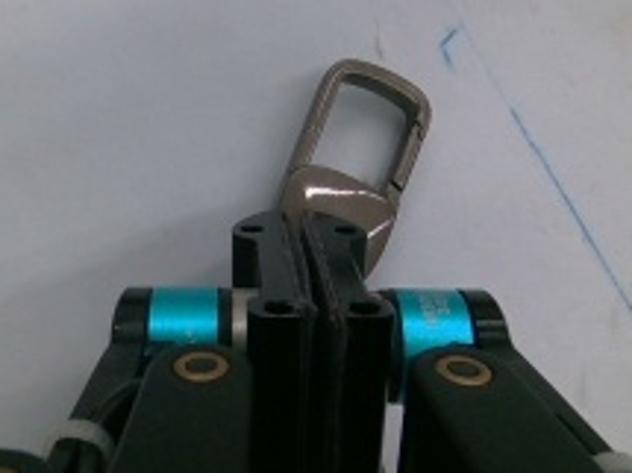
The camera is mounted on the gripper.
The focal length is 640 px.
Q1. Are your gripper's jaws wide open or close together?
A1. Close together

Q2. Please report the distance between the lens and the surface at x=39, y=154. Give it in mm.
A2. About 114 mm

Q3. What's farther from the viewpoint: the surface at x=107, y=380 or the metal snap hook located at x=360, y=154?
A3. The metal snap hook located at x=360, y=154

Q4. Quick one: depth of the surface at x=204, y=142? Give it in mm.
A4. About 120 mm

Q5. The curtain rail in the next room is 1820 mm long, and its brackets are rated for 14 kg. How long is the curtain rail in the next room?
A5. The curtain rail is 1820 mm long.

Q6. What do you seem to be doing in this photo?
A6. You seem to be gripping a metal clip over a pale surface.

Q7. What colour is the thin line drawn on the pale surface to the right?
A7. The thin line is blue.

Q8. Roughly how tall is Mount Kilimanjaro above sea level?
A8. Mount Kilimanjaro is about 5,895 metres above sea level.

